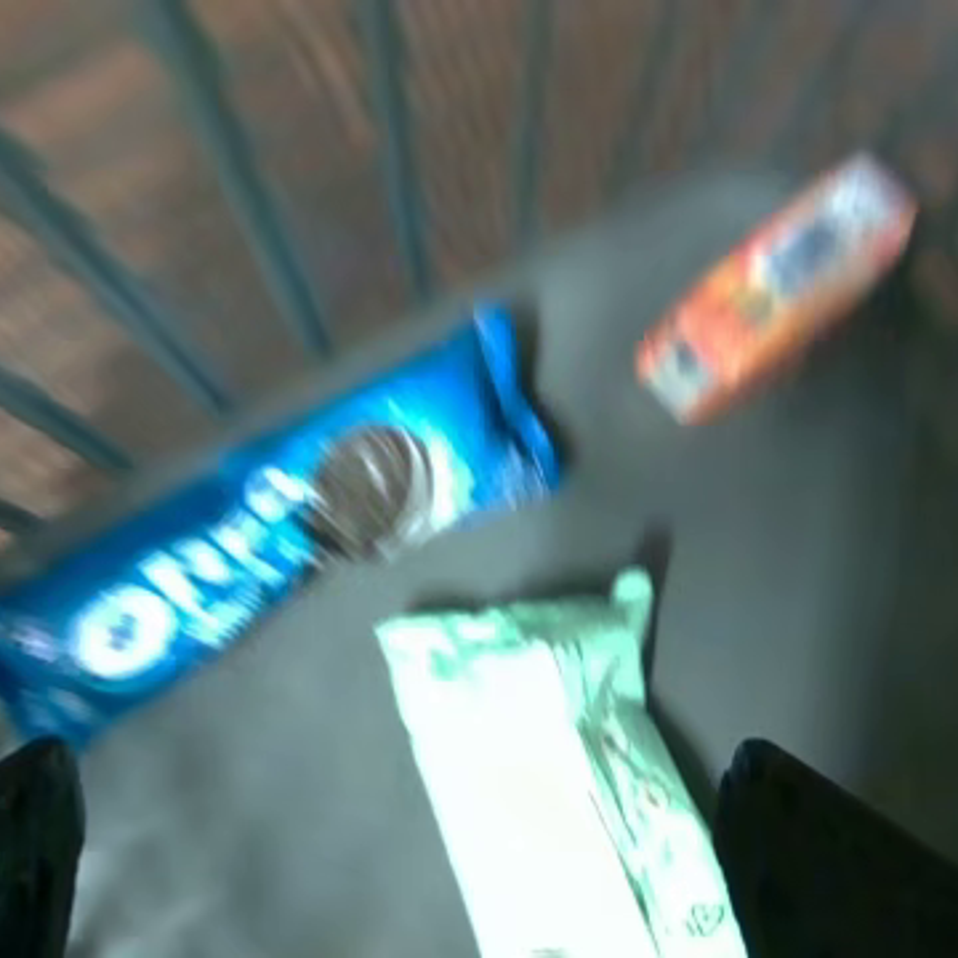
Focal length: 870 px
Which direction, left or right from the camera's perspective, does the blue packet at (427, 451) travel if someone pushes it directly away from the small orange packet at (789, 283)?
left
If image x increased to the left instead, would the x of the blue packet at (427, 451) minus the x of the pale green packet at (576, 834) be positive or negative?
positive
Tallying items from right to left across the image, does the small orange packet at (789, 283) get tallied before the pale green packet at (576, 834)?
yes
